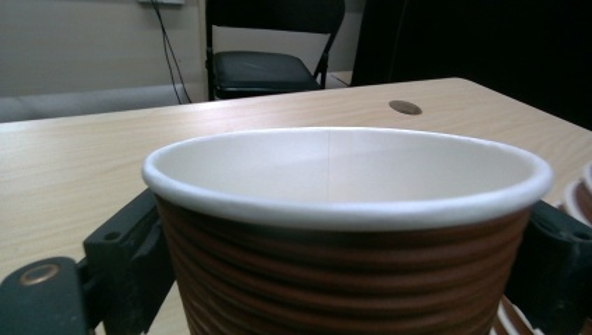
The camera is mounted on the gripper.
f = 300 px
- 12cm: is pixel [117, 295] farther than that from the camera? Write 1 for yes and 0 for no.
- 0
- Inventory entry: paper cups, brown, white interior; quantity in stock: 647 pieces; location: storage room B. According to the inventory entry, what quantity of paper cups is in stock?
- The quantity in stock is 647 pieces.
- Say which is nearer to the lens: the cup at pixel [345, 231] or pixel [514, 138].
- The cup at pixel [345, 231].
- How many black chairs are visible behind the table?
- One.
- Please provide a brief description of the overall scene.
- A dark gripper holds a brown cup with a white rim and interior above a light wooden table. Part of another white-rimmed item is visible at the right edge. A black chair and some dark cables can be seen beyond the table.
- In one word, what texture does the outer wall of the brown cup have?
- Ribbed
